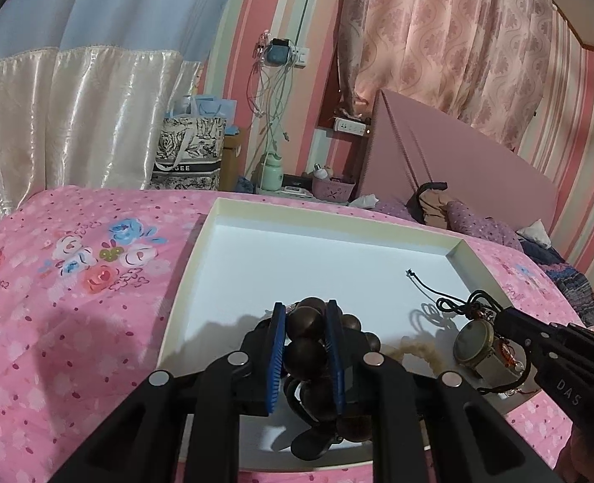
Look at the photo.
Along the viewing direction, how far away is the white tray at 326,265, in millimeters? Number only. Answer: 257
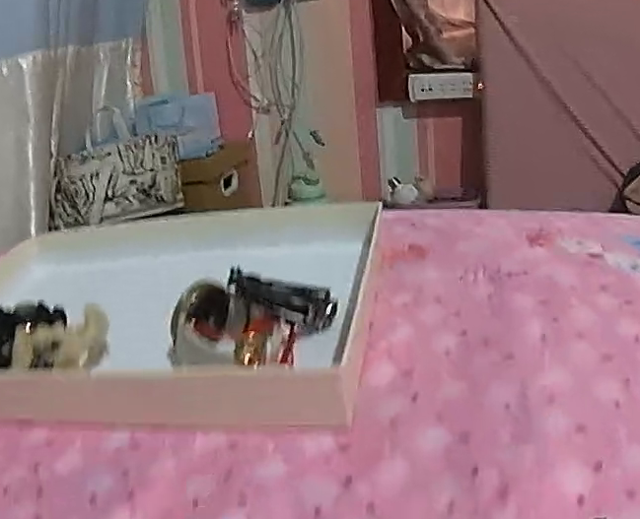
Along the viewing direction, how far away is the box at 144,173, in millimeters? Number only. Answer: 1064
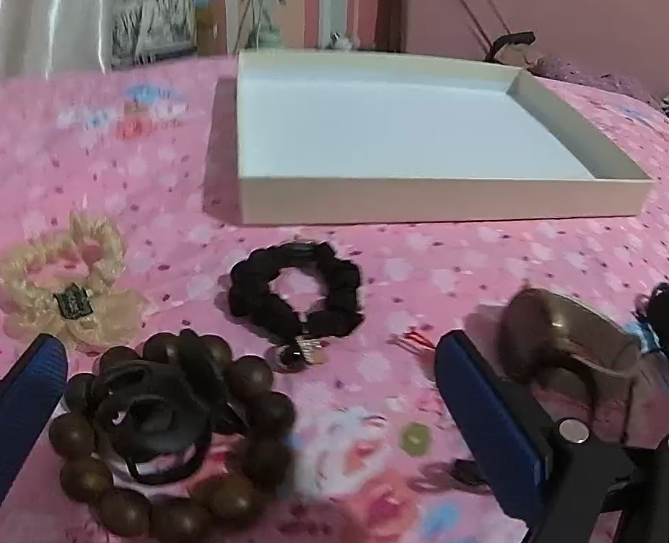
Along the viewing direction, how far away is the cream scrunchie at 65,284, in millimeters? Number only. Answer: 193
